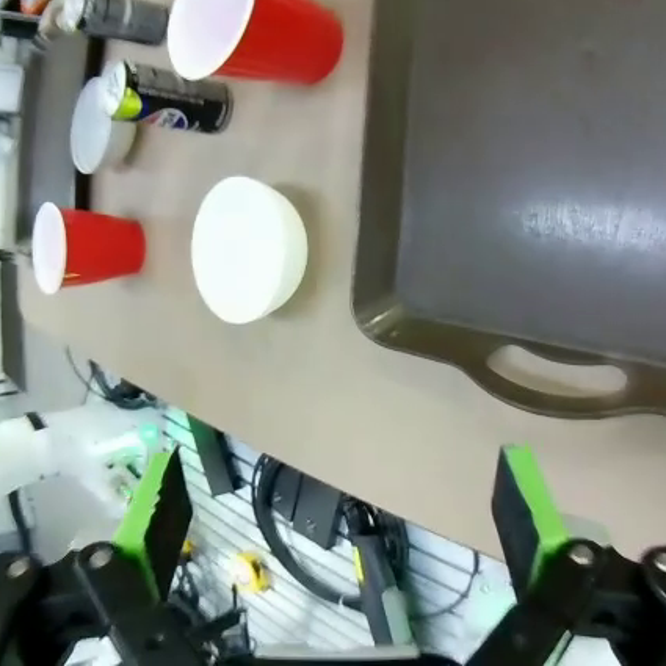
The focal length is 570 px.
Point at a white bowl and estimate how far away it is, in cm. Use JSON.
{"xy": [249, 235], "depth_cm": 43.2}
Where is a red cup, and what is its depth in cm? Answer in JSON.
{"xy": [246, 46], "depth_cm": 33.8}
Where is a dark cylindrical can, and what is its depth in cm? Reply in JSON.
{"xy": [141, 93], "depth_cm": 42.8}
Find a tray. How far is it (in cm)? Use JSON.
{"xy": [594, 157], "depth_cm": 28.9}
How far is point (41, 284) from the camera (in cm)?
56.3
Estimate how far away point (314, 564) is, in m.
0.679
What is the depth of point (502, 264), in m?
0.334
